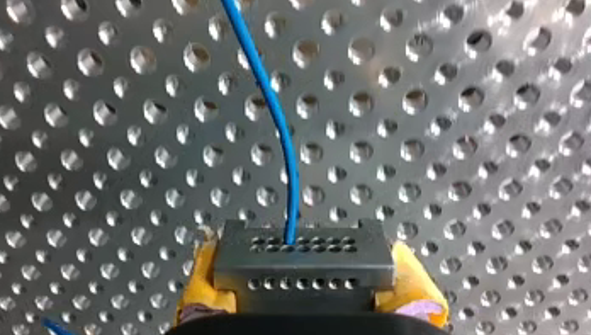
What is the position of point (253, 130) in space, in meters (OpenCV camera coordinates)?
(-0.017, -0.015, 0.204)

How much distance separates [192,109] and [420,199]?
0.332 ft

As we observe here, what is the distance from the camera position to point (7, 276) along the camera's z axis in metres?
0.250

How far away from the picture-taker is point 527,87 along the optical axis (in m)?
0.194

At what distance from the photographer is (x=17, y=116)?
0.677 feet

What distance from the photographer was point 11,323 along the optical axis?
0.267 meters

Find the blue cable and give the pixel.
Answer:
(270, 99)

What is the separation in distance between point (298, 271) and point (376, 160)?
0.102 meters

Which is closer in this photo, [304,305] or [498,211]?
[304,305]

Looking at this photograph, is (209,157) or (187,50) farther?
(209,157)

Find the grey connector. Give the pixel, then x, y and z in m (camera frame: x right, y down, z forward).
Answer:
(304, 267), at (0.002, 0.023, 0.114)

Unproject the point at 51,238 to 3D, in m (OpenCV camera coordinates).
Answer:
(-0.114, 0.033, 0.238)

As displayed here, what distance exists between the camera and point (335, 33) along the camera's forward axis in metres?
0.183

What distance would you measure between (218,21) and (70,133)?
78 millimetres

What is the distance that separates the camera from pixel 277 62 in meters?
0.189

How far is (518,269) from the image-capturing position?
23.3cm

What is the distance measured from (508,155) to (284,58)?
9.6cm

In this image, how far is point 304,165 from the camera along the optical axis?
0.692 feet

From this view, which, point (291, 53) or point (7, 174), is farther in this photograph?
point (7, 174)
